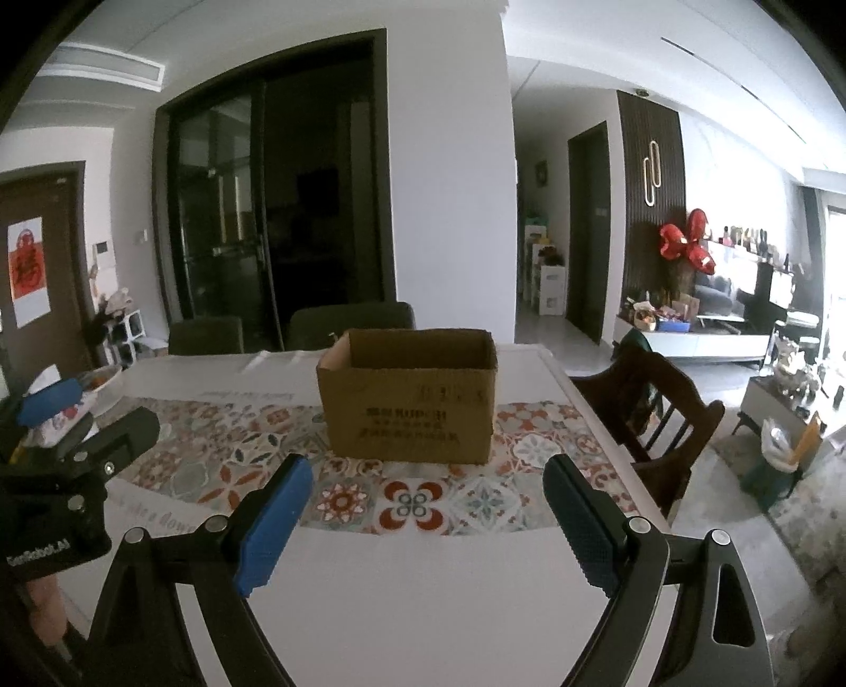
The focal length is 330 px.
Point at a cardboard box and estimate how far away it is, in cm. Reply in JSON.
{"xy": [403, 395], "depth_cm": 39.9}
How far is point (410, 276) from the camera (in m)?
1.52
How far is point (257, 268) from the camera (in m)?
1.62
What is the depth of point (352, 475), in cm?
42.7
